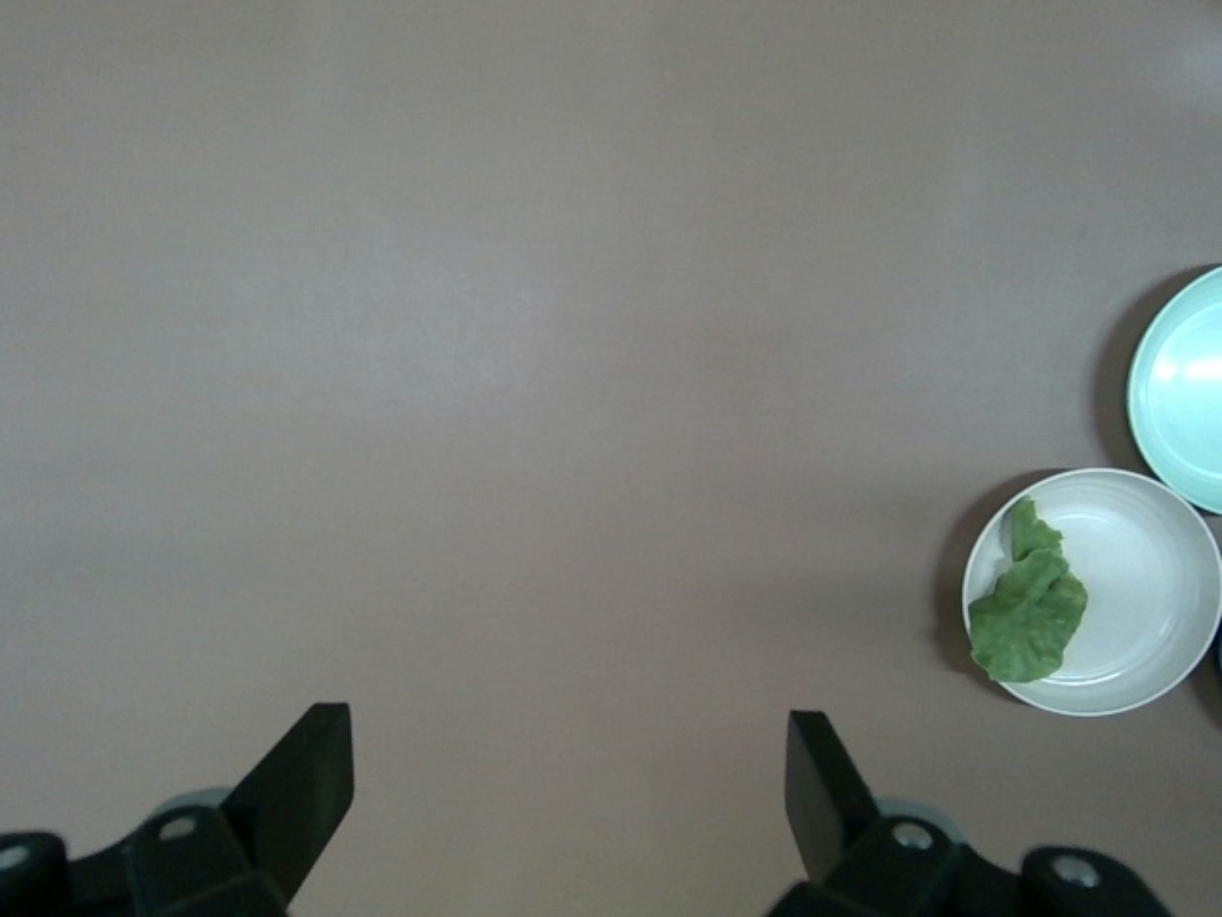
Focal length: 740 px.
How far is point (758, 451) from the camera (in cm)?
59.8
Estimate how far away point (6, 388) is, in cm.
62.7
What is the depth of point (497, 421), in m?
0.607
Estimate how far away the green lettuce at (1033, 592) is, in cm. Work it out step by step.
Physical size ≈ 12.6 cm
Edges: (995, 680), (1060, 533)
Size in the image = √((1060 - 995)² + (680 - 533)²) = 161 px
Distance from the camera = focal length · physical size / size in the image = 740 · 12.6 / 161 = 57.9 cm
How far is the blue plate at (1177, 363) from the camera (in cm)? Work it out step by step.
Physical size ≈ 14.6 cm
Edges: (1175, 297), (1175, 490)
Size in the image = 490 - 297 = 193 px
Distance from the camera = focal length · physical size / size in the image = 740 · 14.6 / 193 = 56.0 cm
